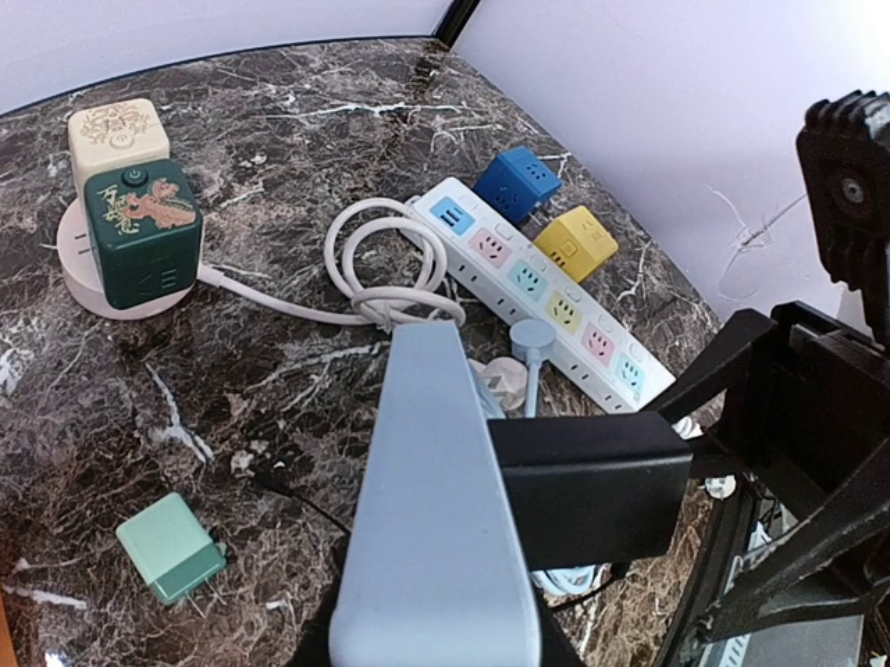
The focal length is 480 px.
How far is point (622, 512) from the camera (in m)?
0.10
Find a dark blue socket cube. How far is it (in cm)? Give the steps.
Location: (518, 184)
Edges: (492, 162), (540, 205)
Size in pixels = √((540 − 492)² + (205 − 162)²) = 64 px
True size ≈ 6.1 cm
Distance from the camera = focal length × true size / size in pixels = 480 × 6.1 / 64 = 45.8 cm
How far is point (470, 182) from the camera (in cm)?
48.8
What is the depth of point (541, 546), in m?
0.11
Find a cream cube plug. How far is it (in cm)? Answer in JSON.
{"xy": [116, 135], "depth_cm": 21.2}
